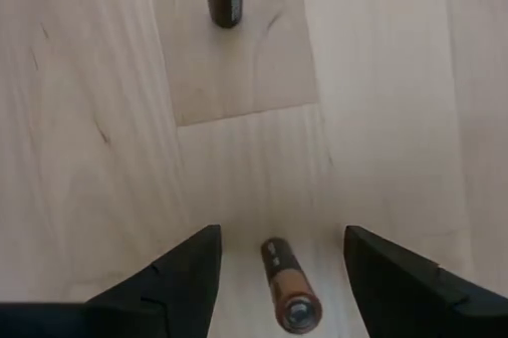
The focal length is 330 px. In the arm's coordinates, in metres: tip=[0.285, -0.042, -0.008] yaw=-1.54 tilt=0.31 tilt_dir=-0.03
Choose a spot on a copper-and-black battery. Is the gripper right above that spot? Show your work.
Copper-and-black battery: pixel (298, 307)
Going straight down, the gripper lands at: (286, 236)
Error right in the picture ≈ -0.002 m
Error up in the picture ≈ -0.006 m
Picture right, in the arm's axes = (cos(yaw), sin(yaw)) = (cos(-1.54), sin(-1.54)) = (0.031, -1.000)
Picture up, in the arm's axes = (-sin(yaw), cos(yaw)) = (1.000, 0.031)
Move = error right × picture right + error up × picture up = -0.002 × (0.031, -1.000) + (-0.006) × (1.000, 0.031) = (-0.006, 0.002) m
New position = tip + move = (0.285, -0.042) + (-0.006, 0.002) = (0.279, -0.040) m
Distance to move = √((-0.006)² + 0.002²) = 0.006 m
Lined up (within 0.02 m)? 0.006 < 0.02, so yes
